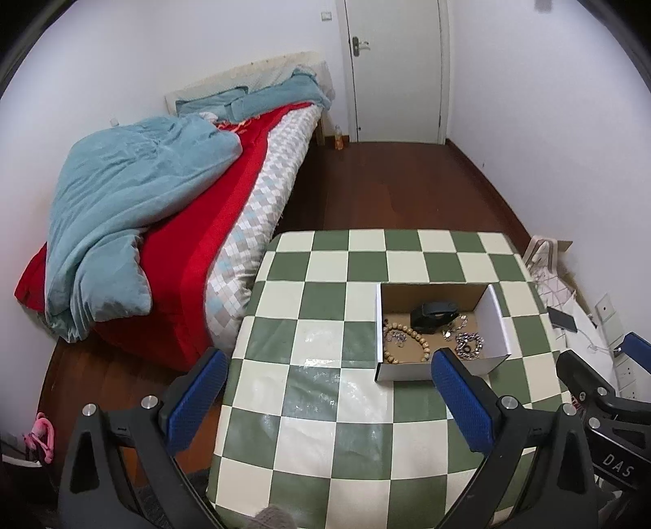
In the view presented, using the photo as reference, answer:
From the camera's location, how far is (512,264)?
0.426 metres

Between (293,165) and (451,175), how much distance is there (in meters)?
1.296

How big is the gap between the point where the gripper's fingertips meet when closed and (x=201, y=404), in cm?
7.3

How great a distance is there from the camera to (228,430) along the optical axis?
283 mm

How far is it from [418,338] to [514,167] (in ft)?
4.442

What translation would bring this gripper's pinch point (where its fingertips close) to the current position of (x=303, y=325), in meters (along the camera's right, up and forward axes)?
(-0.038, -0.044, 0.261)

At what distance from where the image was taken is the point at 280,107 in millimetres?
1429

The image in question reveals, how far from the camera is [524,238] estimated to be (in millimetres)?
1032

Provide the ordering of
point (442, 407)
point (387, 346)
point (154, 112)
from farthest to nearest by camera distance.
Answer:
point (154, 112)
point (387, 346)
point (442, 407)

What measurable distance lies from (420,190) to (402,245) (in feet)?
3.785

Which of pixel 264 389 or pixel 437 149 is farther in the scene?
pixel 437 149

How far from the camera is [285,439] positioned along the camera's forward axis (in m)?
0.275

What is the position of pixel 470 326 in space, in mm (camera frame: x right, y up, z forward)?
(232, -83, 352)

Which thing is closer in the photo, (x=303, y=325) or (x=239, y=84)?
(x=303, y=325)

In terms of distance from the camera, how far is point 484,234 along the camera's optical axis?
49.2cm

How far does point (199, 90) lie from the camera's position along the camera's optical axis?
159.9 cm

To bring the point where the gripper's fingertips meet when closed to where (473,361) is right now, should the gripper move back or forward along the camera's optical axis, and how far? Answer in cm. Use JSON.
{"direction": "forward", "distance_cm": 12.2}

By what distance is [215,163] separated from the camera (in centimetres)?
67.8

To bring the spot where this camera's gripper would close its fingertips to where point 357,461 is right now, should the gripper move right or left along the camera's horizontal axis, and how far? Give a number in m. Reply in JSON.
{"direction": "right", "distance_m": 0.038}

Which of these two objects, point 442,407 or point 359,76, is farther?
point 359,76

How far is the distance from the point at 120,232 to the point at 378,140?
7.353 ft

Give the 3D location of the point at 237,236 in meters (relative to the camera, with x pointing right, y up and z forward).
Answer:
(-0.203, 0.090, 0.535)

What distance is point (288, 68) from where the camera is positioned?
1.512 meters

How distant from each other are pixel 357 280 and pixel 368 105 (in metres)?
2.059

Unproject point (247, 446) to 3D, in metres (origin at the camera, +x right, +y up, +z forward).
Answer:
(-0.108, -0.231, 0.268)

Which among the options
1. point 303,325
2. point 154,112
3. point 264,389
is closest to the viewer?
point 264,389

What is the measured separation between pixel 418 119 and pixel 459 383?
7.972ft
